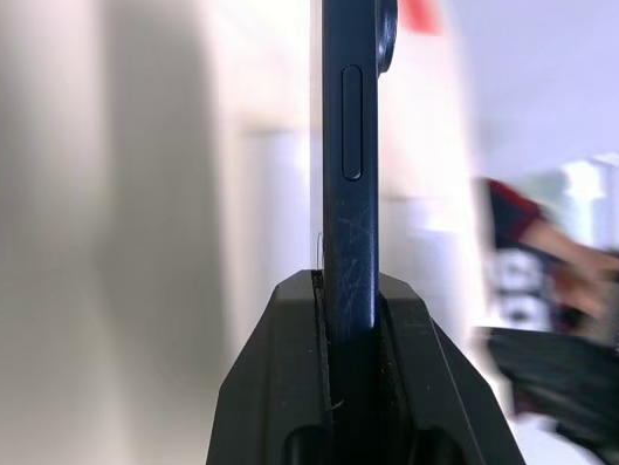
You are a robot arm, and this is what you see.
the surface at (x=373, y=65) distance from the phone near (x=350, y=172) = 1.9 cm
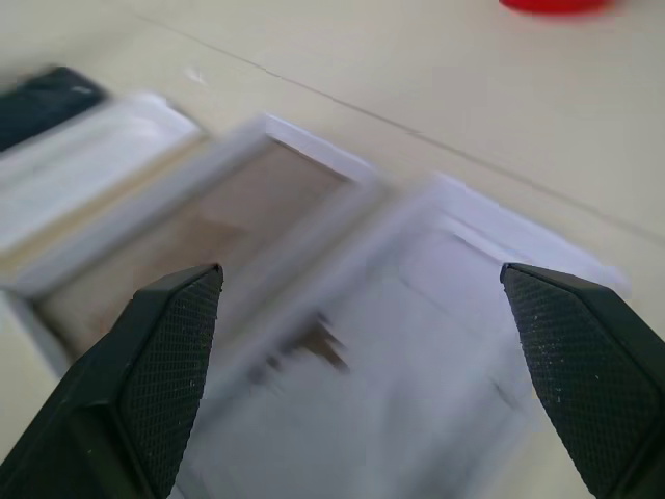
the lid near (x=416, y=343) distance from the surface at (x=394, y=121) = 16.6 cm
